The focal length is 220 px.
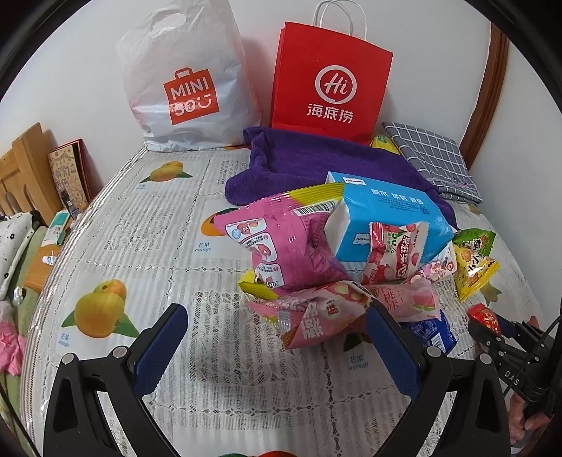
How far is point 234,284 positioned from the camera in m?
0.182

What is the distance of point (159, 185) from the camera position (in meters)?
0.275

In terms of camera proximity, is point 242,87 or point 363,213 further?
point 242,87

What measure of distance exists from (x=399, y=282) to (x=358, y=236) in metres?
0.067

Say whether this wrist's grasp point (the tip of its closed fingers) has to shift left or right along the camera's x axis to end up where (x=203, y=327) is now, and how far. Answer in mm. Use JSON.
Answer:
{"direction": "left", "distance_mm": 56}

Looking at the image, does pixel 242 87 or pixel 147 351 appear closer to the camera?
pixel 147 351

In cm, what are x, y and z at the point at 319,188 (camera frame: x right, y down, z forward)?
(3.3, -4.4, 16.6)

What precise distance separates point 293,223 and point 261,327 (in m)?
0.082

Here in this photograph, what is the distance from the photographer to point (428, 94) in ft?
1.292

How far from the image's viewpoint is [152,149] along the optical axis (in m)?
0.354

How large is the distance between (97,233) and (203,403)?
0.226 m

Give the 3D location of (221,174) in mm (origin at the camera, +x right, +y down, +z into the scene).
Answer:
(-83, -103, 303)

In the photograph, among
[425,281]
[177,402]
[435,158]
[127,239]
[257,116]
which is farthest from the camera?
[435,158]

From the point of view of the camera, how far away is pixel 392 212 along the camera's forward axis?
0.621 feet

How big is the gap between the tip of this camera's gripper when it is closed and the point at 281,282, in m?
0.017

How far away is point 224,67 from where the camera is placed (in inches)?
10.15

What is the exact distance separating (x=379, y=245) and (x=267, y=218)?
102 mm

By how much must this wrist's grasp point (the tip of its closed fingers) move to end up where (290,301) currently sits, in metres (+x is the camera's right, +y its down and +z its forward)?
(0.009, 0.002, 0.005)

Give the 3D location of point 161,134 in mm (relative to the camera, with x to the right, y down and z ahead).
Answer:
(-218, -206, 327)

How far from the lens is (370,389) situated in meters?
0.125

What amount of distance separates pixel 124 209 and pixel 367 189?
0.298m

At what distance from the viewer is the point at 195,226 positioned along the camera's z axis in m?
0.224

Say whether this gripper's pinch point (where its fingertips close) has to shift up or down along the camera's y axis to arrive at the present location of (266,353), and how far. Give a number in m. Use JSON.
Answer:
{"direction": "down", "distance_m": 0.044}

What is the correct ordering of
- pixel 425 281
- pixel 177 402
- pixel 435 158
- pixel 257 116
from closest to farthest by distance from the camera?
pixel 177 402
pixel 425 281
pixel 257 116
pixel 435 158

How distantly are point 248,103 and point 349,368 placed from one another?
1.383 ft

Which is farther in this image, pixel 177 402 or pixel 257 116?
pixel 257 116

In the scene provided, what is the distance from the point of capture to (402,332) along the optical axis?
76 mm
